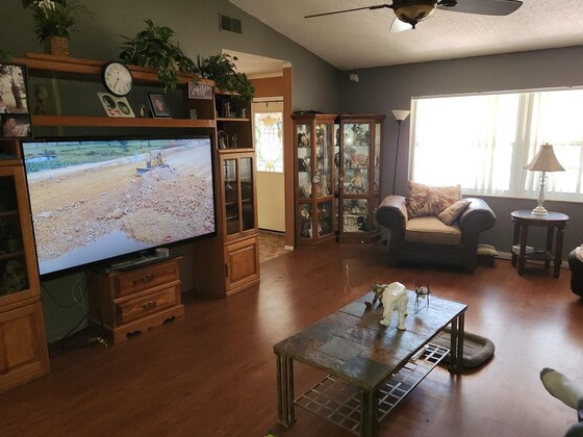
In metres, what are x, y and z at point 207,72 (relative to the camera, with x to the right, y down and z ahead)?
(-0.71, -1.24, 3.75)

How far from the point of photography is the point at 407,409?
2.35 metres

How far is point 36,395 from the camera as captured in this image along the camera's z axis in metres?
2.54

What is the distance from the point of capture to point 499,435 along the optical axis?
2135 millimetres

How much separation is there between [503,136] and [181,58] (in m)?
3.65

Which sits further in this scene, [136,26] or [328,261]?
[328,261]

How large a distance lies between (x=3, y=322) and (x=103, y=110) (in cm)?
163

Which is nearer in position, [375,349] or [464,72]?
[375,349]

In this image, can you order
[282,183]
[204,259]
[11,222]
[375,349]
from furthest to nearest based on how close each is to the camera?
[282,183], [204,259], [11,222], [375,349]

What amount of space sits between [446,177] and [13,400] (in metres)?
4.87

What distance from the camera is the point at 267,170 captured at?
6426mm

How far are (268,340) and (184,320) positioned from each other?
786 millimetres

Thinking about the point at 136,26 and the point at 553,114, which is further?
the point at 553,114

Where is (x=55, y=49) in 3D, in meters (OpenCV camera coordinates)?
(-1.45, -1.04, 2.73)

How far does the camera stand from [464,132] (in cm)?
525

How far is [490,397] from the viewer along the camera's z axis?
8.01 ft

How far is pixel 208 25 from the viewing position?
4.05 metres

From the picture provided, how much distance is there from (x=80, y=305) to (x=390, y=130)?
4.23 metres

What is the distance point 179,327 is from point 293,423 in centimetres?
148

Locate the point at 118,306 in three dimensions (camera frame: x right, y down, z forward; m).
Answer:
(-1.25, 0.63, 3.16)

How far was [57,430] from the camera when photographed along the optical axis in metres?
2.25

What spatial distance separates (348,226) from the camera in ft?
19.6

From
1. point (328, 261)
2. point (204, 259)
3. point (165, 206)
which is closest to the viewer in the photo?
point (165, 206)
